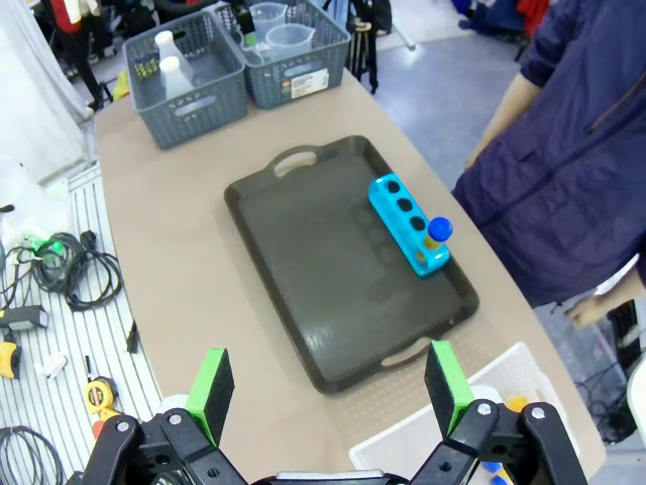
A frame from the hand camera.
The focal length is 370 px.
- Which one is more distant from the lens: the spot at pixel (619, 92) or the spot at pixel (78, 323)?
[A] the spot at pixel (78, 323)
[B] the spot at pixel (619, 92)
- [A]
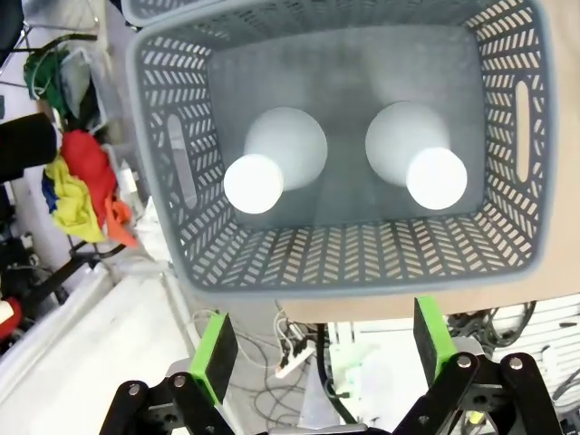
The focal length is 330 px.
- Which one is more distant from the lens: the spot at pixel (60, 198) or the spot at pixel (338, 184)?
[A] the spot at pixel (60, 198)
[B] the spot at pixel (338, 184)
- [A]
